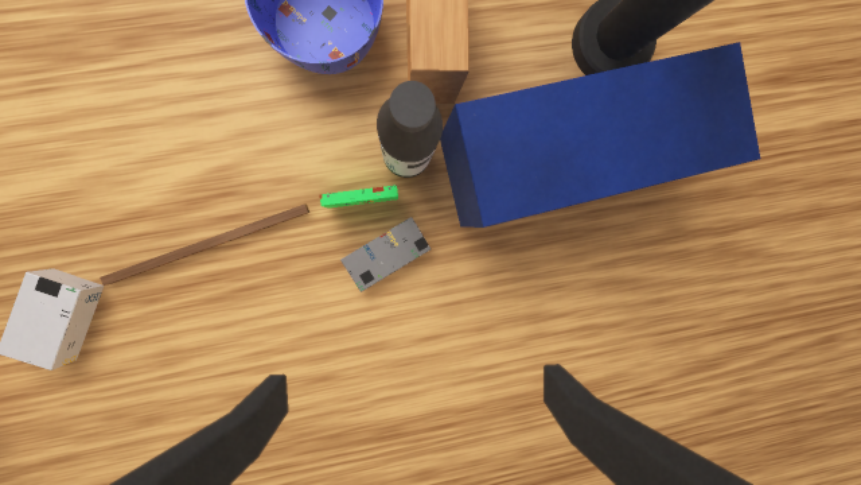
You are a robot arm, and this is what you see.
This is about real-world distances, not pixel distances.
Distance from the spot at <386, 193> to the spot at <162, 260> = 0.245 m
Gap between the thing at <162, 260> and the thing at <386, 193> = 0.021 m
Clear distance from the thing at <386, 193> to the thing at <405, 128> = 0.014 m
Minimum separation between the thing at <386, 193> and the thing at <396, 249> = 0.024 m
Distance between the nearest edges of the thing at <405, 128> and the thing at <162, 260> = 0.096 m
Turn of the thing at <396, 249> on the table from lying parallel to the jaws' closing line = 30°
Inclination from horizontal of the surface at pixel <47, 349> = 0°
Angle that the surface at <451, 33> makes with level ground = 0°
